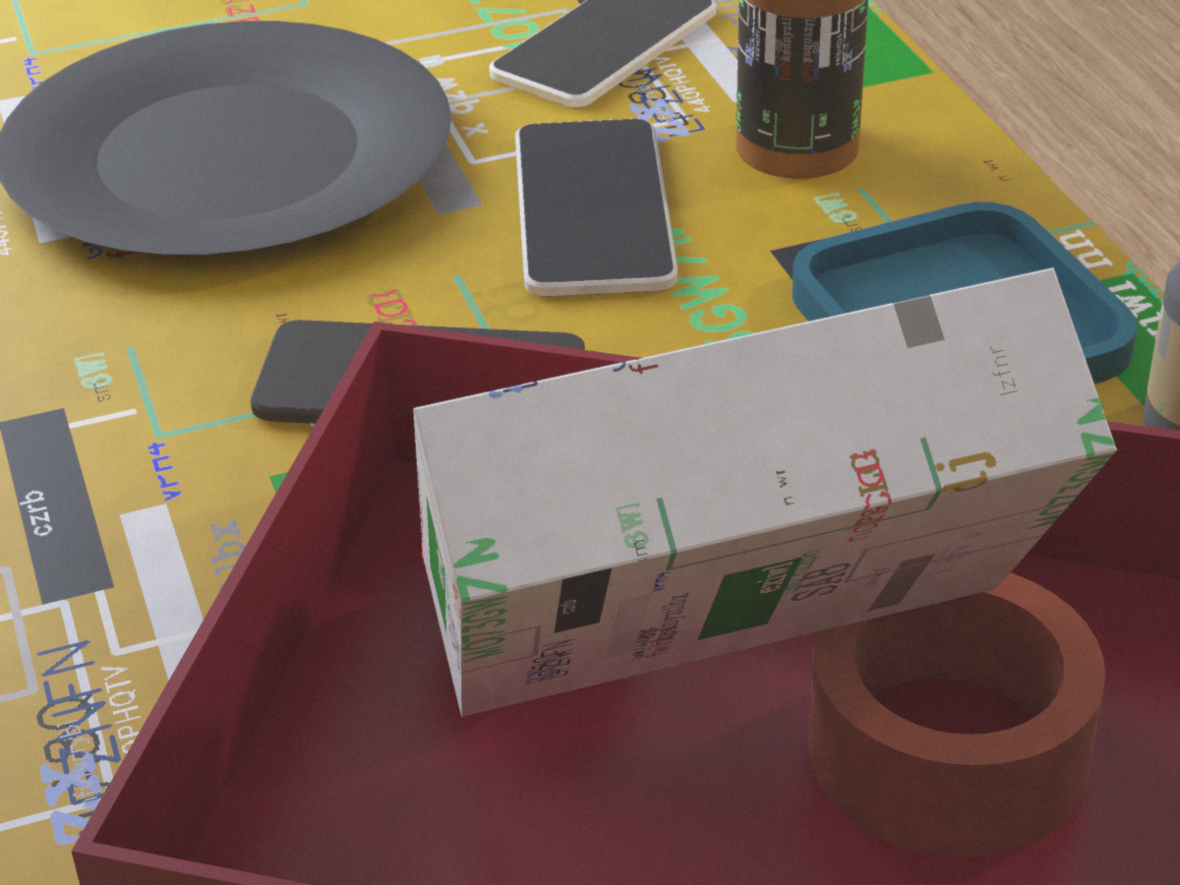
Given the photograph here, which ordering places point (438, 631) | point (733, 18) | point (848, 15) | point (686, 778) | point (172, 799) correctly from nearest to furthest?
point (172, 799) → point (686, 778) → point (438, 631) → point (848, 15) → point (733, 18)

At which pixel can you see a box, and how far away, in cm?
(751, 487), 65.7 cm

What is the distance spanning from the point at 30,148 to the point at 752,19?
389 millimetres

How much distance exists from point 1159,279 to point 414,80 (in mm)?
1324

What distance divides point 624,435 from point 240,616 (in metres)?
0.215

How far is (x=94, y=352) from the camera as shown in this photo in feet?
3.424

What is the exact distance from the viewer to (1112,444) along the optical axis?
66.8 cm

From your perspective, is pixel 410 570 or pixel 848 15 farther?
pixel 848 15

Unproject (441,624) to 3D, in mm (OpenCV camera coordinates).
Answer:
(-54, 66, 793)

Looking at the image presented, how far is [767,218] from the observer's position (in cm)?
112.2

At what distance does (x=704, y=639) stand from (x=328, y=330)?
0.335 m

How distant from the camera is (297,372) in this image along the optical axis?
1.014m

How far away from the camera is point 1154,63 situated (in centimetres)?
269.5

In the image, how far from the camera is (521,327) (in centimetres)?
105.2

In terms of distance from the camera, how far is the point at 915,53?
125.4cm

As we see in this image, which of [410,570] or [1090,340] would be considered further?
[1090,340]

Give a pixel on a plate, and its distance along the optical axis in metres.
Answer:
(223, 137), 1.189 metres

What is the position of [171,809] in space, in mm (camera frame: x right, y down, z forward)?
(-147, 129, 770)

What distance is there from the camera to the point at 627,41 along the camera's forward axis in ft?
4.117
